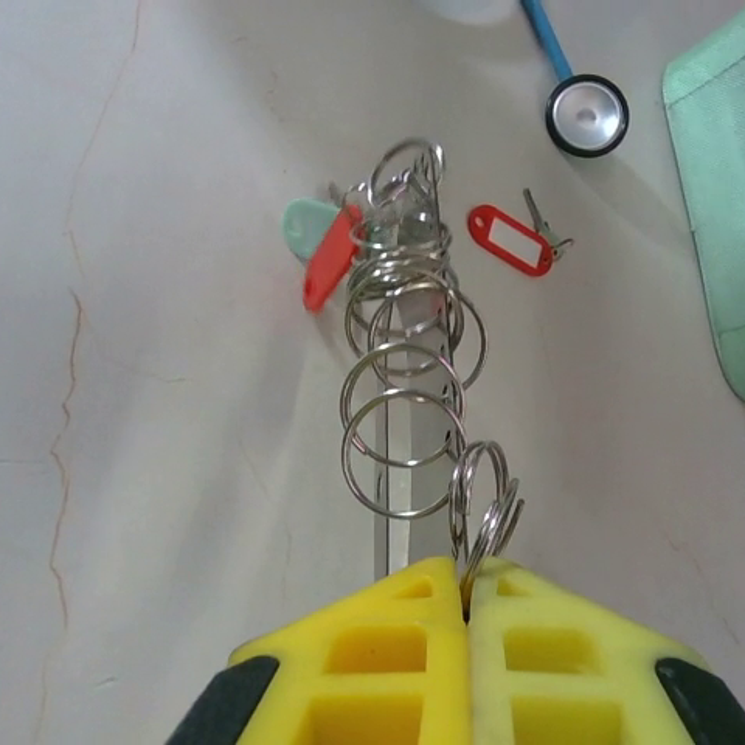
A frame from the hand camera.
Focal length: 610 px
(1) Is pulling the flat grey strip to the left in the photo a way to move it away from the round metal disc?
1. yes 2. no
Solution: 1
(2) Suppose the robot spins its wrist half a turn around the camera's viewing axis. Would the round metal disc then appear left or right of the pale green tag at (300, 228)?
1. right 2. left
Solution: 2
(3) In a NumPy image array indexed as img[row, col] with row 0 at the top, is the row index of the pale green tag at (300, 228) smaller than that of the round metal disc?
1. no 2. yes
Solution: 1
